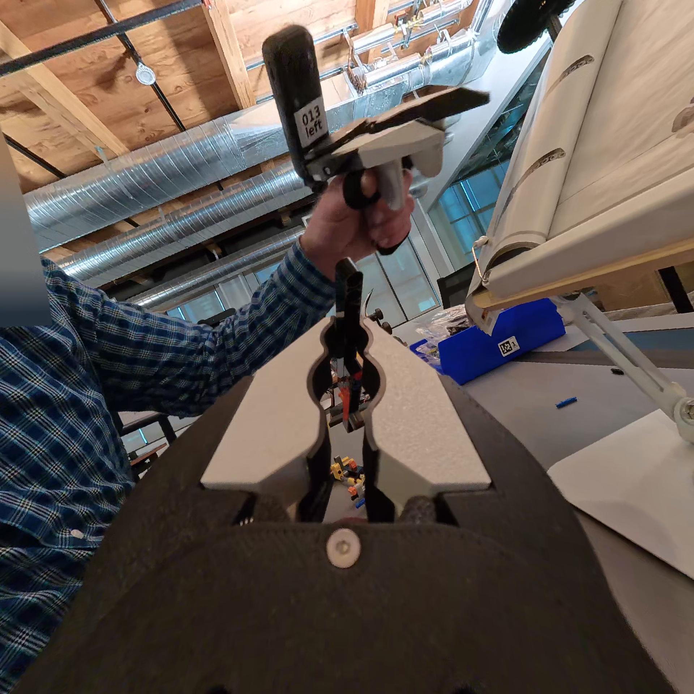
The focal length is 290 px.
From the lens, point (650, 377) is about 220 mm away.
In the real scene, point (283, 103) and point (535, 690) are separated by 351 mm, point to point.
From the camera's viewpoint, the farther of point (283, 103) and point (513, 283) is point (283, 103).
The range from the camera to point (555, 276) is 183 mm.
The z-distance from the camera to point (347, 455) is 518 mm.
